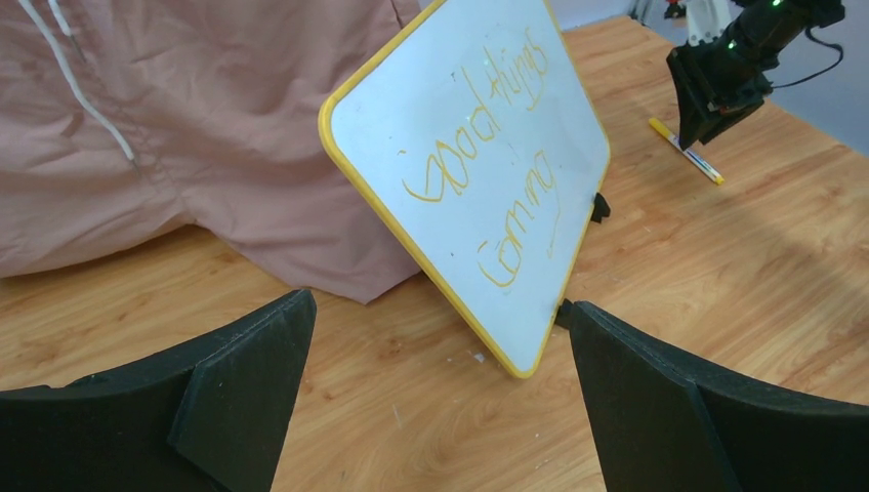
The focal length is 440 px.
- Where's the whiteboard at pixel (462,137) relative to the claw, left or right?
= right
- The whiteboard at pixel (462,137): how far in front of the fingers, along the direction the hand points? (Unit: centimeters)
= 20.8
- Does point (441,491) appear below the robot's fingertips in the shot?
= yes
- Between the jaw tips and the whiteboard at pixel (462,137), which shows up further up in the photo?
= the whiteboard at pixel (462,137)
